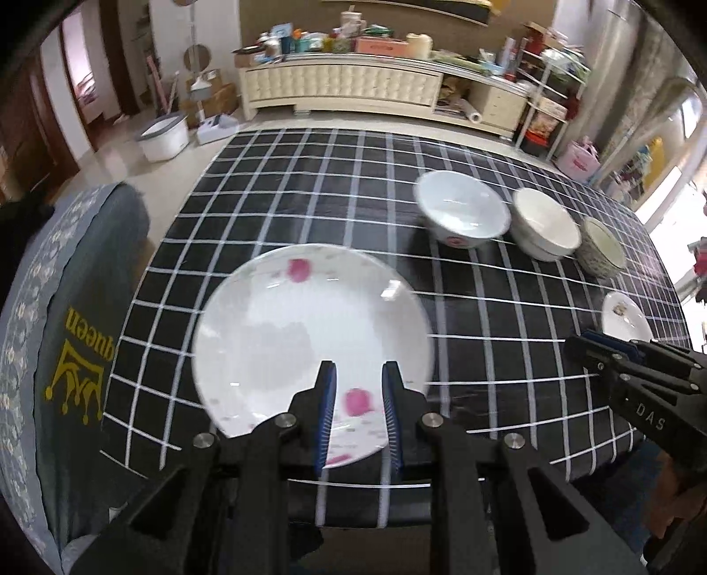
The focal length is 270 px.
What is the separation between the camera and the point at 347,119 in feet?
4.39

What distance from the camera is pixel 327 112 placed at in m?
1.38

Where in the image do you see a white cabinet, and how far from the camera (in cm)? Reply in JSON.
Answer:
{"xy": [345, 84], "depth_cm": 118.2}

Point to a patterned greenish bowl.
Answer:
[603,246]

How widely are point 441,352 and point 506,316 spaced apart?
95 mm

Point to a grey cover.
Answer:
(66,332)

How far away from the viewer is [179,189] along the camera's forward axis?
99.8cm

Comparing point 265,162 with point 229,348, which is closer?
point 229,348

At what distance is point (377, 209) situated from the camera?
0.34m

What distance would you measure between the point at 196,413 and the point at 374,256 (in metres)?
0.24

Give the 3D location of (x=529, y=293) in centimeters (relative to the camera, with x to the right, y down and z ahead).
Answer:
(21.4, -0.4, 28.8)

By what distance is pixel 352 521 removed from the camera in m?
0.16

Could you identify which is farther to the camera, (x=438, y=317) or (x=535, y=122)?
(x=535, y=122)

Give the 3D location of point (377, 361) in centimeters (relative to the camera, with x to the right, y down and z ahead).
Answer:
(1.6, 5.3, 21.7)

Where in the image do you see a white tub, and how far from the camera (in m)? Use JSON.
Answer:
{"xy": [163, 137], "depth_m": 0.973}

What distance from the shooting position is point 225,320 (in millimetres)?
212

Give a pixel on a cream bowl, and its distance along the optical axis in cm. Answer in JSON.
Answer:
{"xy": [545, 228], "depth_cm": 32.8}

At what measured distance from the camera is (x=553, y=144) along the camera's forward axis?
1.29 m

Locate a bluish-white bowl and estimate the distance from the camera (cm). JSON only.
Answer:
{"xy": [462, 212], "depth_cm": 32.4}

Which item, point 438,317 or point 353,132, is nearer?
point 438,317

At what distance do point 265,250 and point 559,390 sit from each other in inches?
14.64

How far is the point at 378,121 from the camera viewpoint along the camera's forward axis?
134.5cm

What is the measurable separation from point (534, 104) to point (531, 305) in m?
1.71
